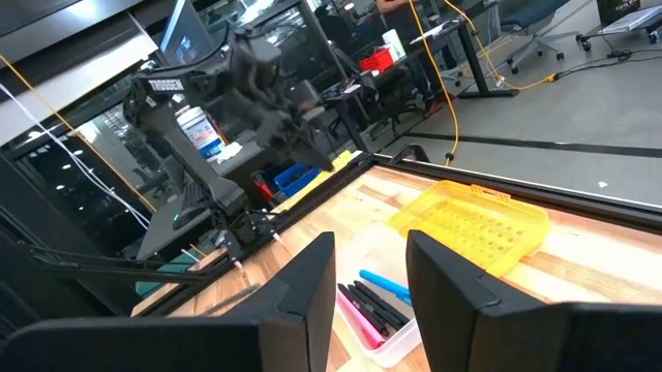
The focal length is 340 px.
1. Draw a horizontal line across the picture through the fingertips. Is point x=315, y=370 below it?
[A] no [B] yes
B
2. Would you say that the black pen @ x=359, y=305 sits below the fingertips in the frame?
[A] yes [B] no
A
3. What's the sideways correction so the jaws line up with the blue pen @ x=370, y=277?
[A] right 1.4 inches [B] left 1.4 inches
A
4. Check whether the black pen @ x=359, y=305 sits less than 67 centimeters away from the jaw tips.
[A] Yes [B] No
A
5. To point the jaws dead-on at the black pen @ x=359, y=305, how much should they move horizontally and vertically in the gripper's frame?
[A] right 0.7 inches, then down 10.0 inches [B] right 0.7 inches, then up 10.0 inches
A
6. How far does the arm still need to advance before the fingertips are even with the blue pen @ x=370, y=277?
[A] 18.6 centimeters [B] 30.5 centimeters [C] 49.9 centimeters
B
